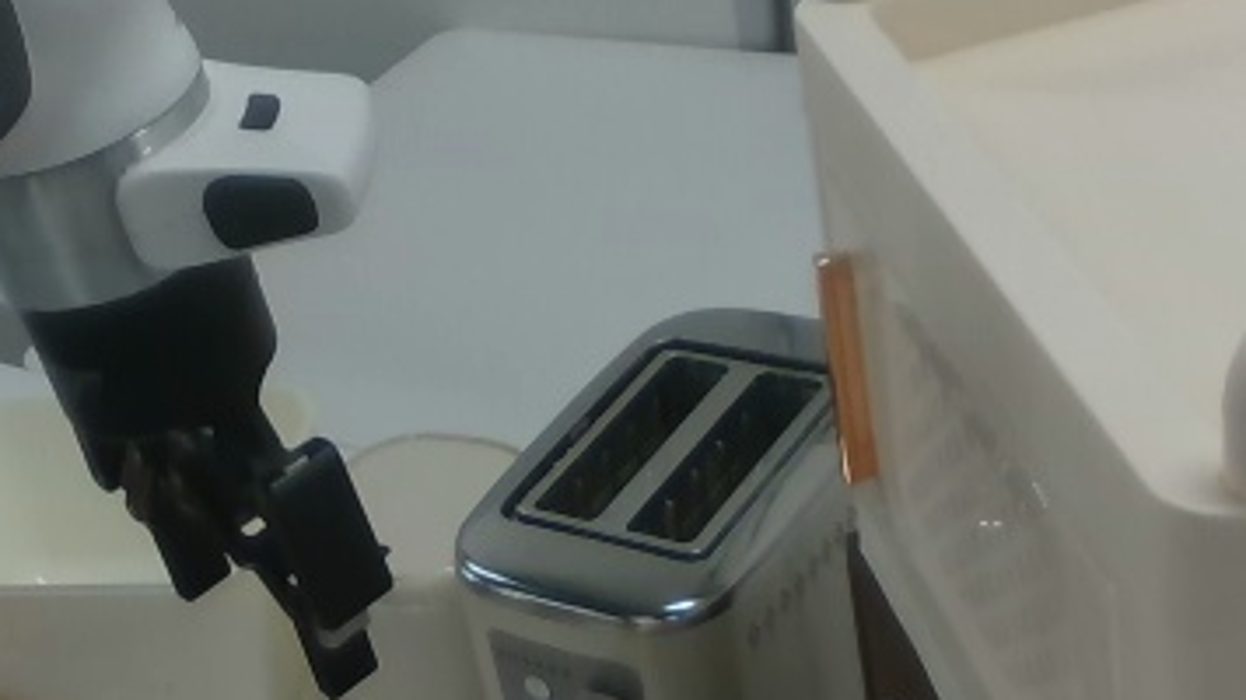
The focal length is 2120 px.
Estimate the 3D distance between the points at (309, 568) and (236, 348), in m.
0.072
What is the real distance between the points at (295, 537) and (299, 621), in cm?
4.8
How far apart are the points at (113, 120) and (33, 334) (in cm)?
8.9
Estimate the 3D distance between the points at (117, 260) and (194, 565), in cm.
19.0
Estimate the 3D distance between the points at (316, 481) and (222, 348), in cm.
5.0
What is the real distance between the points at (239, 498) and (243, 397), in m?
0.035
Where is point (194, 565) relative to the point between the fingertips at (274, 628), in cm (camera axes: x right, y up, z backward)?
-3.1, 2.1, -2.4
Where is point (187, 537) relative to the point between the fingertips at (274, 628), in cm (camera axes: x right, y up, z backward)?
-3.3, 3.2, -1.8
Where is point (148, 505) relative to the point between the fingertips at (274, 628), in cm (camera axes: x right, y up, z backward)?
-4.4, 4.4, 0.6
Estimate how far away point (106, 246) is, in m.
0.617
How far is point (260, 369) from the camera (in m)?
0.673
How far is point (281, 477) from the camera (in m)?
0.651
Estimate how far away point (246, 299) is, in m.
0.663
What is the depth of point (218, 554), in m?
0.788
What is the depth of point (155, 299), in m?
0.646
